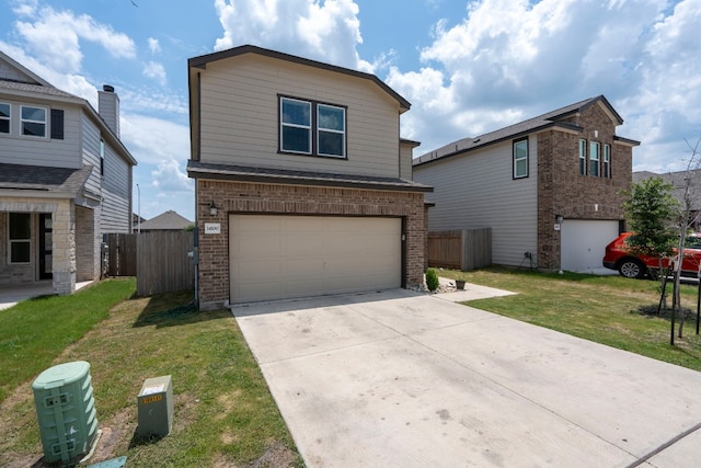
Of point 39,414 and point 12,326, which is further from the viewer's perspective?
point 12,326

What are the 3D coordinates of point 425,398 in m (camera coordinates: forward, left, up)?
(3.61, -0.82, -1.80)

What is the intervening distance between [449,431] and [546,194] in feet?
44.3

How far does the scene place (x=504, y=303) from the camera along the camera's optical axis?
832 cm

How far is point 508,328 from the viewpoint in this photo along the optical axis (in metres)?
6.18

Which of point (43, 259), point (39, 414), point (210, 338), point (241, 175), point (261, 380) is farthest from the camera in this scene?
point (43, 259)

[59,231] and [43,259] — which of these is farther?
[43,259]

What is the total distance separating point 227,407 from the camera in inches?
136

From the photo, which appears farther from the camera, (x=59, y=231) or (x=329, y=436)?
(x=59, y=231)

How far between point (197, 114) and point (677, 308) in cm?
1259

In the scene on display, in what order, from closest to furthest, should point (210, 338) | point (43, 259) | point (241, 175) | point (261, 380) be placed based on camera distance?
point (261, 380) → point (210, 338) → point (241, 175) → point (43, 259)

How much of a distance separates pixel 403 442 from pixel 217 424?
1.75m

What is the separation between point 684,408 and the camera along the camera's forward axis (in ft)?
11.4

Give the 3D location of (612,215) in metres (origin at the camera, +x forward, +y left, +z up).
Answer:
(15.44, -12.25, 0.87)

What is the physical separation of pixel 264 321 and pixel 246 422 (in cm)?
346

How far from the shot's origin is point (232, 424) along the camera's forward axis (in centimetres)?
314

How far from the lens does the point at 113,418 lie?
3328mm

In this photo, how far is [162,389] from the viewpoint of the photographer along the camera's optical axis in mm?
3027

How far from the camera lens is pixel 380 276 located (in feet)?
32.0

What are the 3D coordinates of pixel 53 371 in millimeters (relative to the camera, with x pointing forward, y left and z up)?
(2883, 2594, -1194)

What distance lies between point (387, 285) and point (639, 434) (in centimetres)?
703

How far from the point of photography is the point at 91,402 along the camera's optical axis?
2.98 meters

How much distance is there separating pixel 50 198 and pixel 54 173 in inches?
68.5
